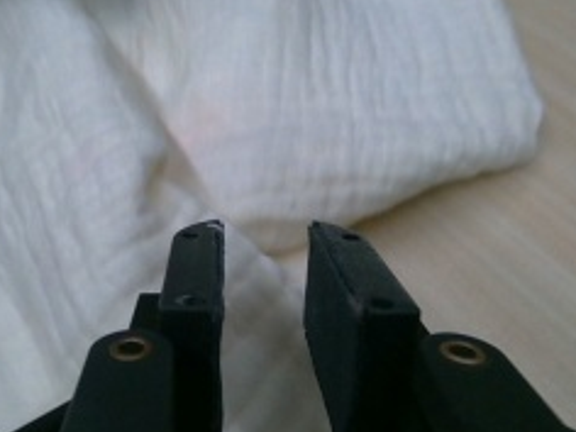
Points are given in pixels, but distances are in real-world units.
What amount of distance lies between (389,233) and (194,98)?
0.074 meters

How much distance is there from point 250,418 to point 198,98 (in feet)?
0.337

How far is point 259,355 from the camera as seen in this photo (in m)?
0.114

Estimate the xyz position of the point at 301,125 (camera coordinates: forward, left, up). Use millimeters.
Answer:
(162, -3, 27)

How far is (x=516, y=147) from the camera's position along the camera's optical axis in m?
0.177

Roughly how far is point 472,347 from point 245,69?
123mm

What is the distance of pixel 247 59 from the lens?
0.174 m

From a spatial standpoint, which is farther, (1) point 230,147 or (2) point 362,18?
(2) point 362,18

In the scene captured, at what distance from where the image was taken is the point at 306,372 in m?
0.117

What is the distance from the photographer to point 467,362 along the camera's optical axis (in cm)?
7.1

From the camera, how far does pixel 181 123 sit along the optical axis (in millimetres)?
165

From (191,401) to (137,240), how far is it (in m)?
0.058

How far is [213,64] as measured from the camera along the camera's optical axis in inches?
6.89

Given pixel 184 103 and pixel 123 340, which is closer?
pixel 123 340

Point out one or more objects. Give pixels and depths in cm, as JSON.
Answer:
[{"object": "cloth", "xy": [1, 176], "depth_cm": 16.1}]

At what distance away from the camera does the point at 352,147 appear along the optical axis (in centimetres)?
16.0

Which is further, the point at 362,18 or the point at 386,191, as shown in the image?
the point at 362,18

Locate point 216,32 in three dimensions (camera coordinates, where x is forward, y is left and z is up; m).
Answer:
(0.185, 0.026, 0.064)
